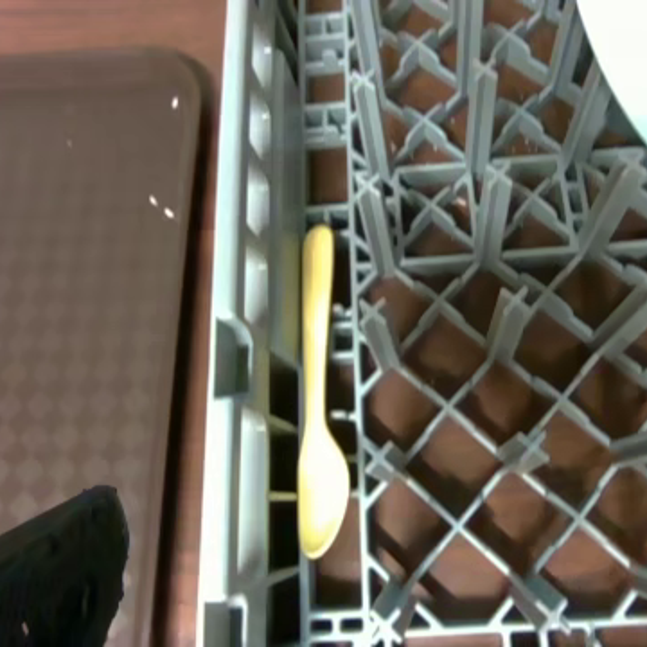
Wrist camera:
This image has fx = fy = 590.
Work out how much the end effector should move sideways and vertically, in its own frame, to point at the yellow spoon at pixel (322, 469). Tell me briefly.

Go 36 mm left and 94 mm down.

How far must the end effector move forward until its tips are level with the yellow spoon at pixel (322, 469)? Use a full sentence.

Only counting the approach direction, the yellow spoon at pixel (322, 469) is forward of the fingertip plane by 133 mm.

